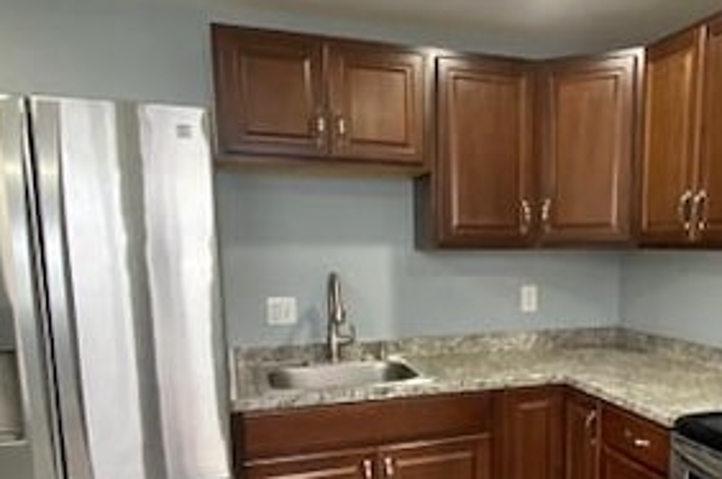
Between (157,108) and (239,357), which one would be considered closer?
(157,108)

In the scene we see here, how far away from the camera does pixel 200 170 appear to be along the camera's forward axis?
2206mm

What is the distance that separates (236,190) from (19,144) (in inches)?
41.1

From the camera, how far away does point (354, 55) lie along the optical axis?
9.30ft

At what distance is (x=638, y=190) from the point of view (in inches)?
105

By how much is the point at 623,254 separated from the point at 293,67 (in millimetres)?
1792

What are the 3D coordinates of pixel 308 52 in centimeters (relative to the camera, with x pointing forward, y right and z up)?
(281, -16, 67)

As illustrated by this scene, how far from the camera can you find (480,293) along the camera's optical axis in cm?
327

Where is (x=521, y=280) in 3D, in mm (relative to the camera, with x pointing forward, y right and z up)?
(3302, 784, -201)

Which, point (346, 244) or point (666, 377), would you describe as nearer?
point (666, 377)

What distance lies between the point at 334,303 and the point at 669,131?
1.53 m

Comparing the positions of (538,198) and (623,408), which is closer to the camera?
(623,408)

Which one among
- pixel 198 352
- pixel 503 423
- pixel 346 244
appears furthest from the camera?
pixel 346 244

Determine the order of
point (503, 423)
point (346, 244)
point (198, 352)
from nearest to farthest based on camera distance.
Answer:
point (198, 352) → point (503, 423) → point (346, 244)

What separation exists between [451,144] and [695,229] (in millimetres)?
1040

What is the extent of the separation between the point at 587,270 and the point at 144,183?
2.11 meters

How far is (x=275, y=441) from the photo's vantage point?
2.46 metres

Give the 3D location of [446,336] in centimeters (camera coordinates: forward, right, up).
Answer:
(322, 41, -46)

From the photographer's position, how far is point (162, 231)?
2.17 m

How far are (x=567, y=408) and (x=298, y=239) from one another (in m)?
1.34

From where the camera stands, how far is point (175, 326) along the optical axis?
7.11 ft

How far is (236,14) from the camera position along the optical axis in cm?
310

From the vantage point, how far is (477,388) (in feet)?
8.48
